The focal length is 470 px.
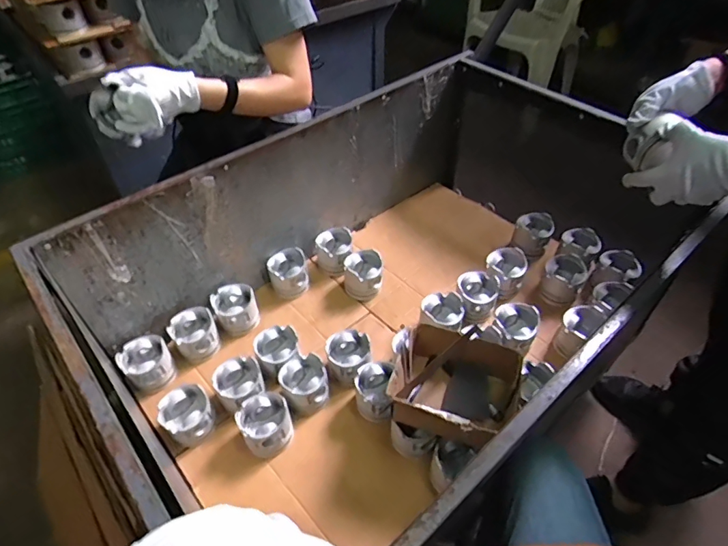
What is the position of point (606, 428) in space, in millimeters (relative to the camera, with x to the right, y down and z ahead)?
(625, 400, 1212)

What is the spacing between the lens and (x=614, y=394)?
1218 mm

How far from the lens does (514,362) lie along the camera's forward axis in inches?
32.48

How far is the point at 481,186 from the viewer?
1.454m

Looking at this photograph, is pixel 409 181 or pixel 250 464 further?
pixel 409 181

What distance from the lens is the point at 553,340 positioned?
1.008 metres

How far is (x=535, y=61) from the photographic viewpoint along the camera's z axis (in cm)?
187.7

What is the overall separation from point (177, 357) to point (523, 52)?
1.720 m

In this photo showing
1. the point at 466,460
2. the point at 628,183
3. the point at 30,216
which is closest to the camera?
the point at 628,183

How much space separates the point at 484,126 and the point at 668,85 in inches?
22.86

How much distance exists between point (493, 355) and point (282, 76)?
670 millimetres

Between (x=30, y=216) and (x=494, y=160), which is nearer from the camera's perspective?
(x=494, y=160)

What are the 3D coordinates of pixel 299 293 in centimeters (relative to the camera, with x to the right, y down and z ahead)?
(-15.8, 5.1, 114.5)

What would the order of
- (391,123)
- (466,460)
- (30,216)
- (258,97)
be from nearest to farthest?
(466,460) → (258,97) → (391,123) → (30,216)

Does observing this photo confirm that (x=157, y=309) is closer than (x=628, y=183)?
No

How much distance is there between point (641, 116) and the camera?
2.354ft

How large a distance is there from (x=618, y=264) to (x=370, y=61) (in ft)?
3.556

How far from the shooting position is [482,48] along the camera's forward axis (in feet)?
3.866

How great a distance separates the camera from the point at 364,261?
1.131 m

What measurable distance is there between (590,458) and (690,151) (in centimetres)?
82.4

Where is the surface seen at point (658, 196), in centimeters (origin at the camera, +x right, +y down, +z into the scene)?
(43.8, -11.3, 69.9)

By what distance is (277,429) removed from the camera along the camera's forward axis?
33.10 inches

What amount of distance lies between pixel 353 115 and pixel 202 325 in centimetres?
57.4
